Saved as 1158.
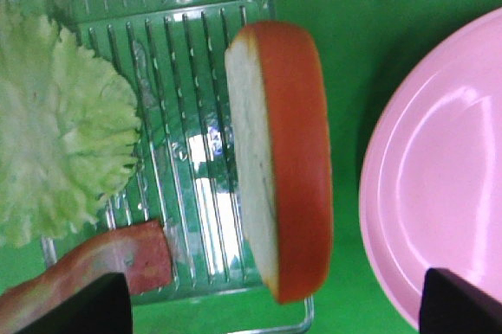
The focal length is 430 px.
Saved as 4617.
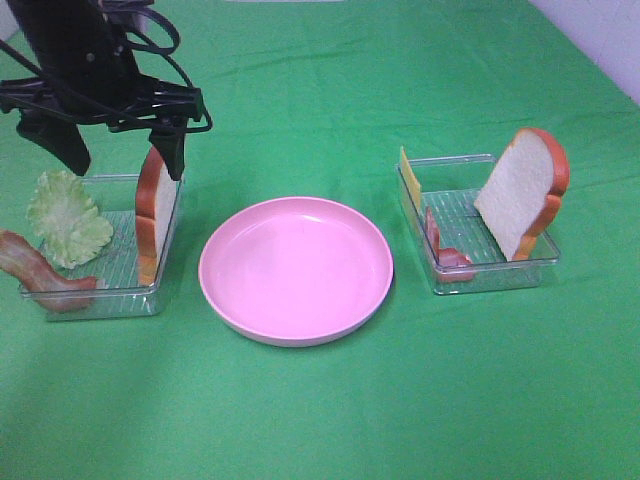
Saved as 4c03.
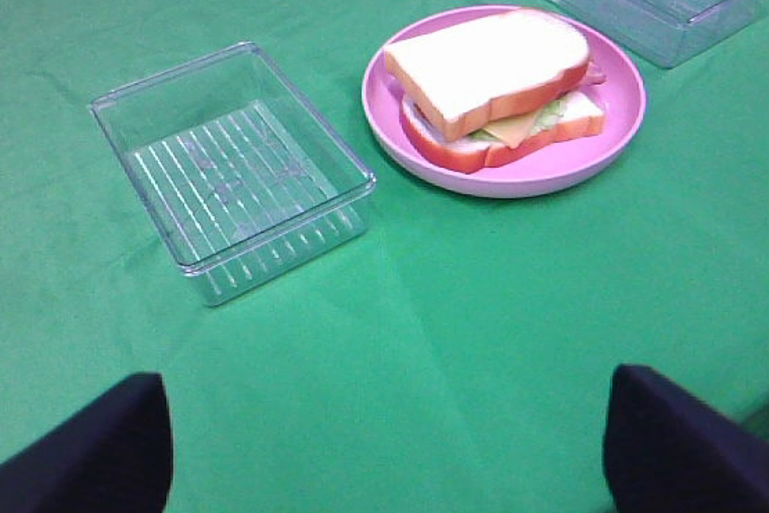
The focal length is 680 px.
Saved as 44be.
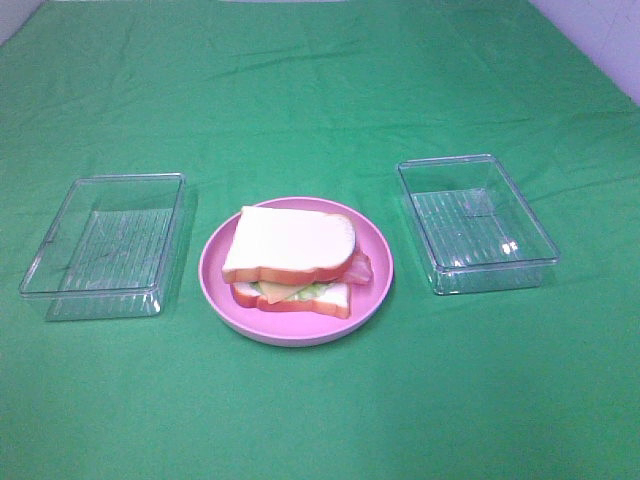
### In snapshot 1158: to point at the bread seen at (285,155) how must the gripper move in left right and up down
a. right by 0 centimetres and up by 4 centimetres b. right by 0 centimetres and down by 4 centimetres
a

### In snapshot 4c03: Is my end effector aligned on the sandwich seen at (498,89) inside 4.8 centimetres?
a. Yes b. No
b

